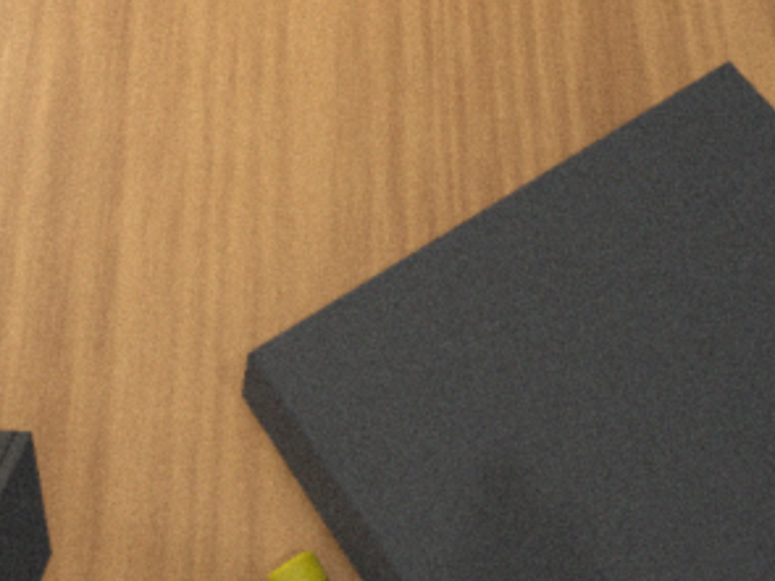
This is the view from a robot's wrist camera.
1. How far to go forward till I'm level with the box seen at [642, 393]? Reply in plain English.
Estimated 9.7 centimeters.
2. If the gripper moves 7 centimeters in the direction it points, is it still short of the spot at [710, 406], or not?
Yes
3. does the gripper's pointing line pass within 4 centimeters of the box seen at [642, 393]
No
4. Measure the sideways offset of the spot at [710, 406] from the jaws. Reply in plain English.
It's 7.4 centimeters to the right.
